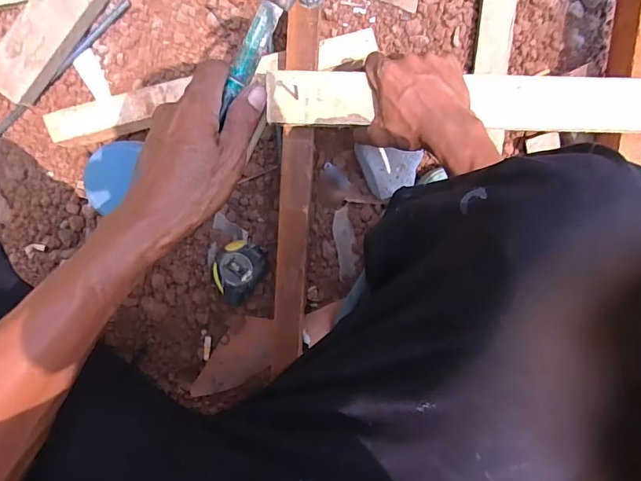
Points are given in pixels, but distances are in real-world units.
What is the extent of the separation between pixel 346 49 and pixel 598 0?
1.129 ft

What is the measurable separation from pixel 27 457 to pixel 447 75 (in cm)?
44.9

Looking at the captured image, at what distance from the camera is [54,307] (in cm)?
26.5

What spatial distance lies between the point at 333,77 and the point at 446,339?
1.216 feet

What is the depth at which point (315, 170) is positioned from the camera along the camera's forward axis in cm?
60.5

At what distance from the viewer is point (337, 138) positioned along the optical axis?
23.95 inches

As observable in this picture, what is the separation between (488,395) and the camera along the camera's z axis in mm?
161

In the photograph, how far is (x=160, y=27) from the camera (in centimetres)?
60.3

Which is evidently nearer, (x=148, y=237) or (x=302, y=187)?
(x=148, y=237)

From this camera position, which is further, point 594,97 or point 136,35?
point 136,35

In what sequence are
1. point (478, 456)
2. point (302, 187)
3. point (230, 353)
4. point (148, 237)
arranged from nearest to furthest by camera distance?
point (478, 456), point (148, 237), point (302, 187), point (230, 353)

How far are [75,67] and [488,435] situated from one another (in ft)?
2.23

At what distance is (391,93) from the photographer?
0.44 meters

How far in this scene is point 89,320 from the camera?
0.908ft

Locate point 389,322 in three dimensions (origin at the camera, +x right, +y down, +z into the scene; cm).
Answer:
(3.2, 3.8, 20.0)

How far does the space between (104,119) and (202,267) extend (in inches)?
8.88

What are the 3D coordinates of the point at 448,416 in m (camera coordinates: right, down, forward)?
(0.052, 0.071, 0.178)

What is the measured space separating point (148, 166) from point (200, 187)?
4.0cm

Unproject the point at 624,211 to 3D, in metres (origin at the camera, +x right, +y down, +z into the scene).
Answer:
(0.100, -0.009, 0.141)

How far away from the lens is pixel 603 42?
574mm

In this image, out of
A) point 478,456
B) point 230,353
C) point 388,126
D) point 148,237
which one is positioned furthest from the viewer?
point 230,353

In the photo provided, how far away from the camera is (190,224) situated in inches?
12.13

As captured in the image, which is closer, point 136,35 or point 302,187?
point 302,187
